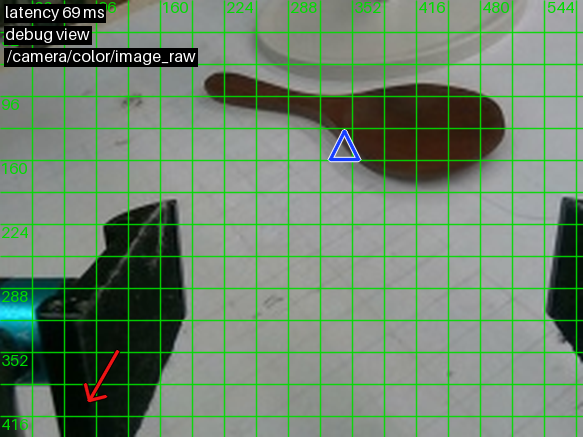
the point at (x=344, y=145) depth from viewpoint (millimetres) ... 312
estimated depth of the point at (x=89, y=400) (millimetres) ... 68
